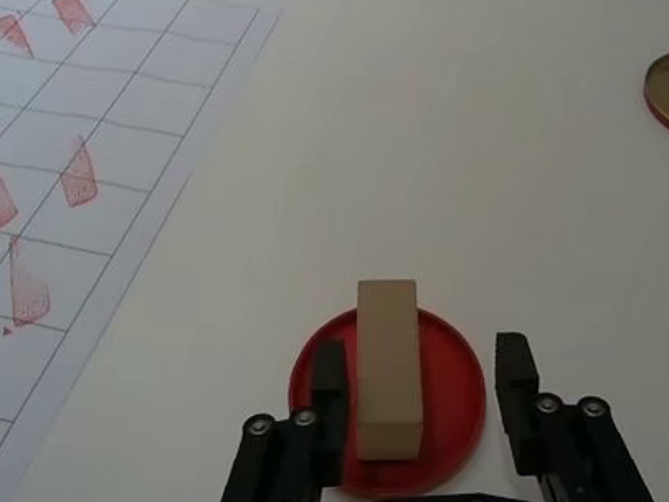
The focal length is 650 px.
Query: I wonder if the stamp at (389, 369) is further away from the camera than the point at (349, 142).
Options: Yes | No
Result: No
